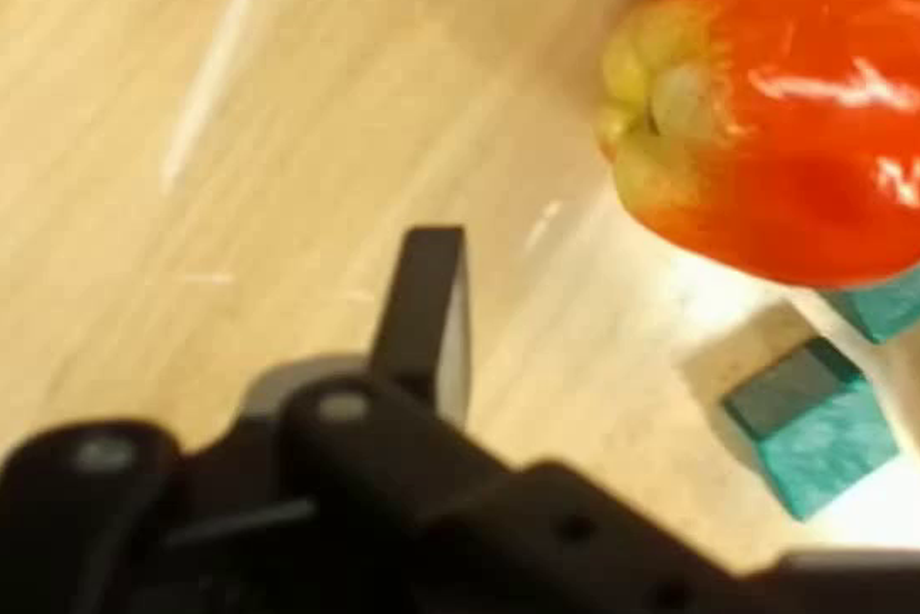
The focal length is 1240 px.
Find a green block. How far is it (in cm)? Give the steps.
Position in the image: (807, 414)
Edge pixels: (774, 365), (852, 485)
Size in the image = sqrt((852 - 774)**2 + (485 - 365)**2) = 143 px
Physical size ~ 3.7 cm
Distance from the camera = focal length * physical size / size in the image = 1240 * 3.7 / 143 = 32.1 cm
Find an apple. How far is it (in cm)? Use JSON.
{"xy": [807, 127], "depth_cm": 21.2}
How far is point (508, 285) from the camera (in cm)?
29.7
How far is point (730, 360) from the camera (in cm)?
32.9
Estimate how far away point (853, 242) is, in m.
0.222
